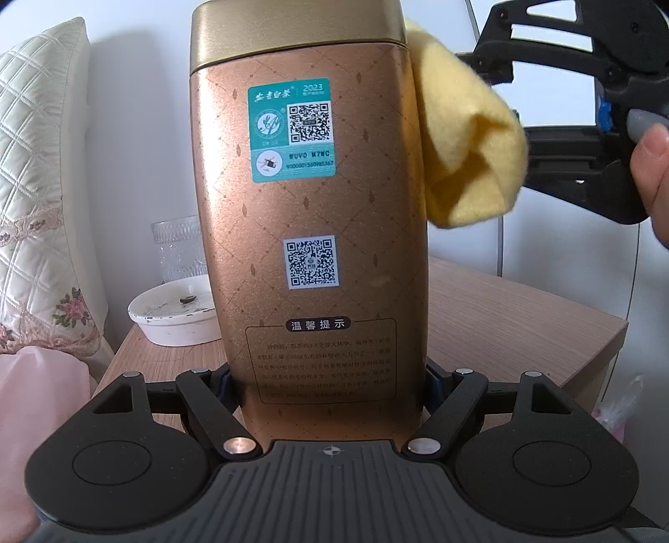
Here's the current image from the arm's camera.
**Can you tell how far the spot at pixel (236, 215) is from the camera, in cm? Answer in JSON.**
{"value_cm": 8.5}

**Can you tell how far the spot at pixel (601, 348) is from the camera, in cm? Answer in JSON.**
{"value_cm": 16.0}

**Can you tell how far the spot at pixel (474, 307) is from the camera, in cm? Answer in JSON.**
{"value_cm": 27.1}

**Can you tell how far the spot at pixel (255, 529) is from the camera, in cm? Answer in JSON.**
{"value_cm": 3.8}

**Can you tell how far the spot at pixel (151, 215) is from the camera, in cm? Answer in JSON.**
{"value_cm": 35.9}

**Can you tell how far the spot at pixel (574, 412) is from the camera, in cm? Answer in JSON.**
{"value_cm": 6.0}

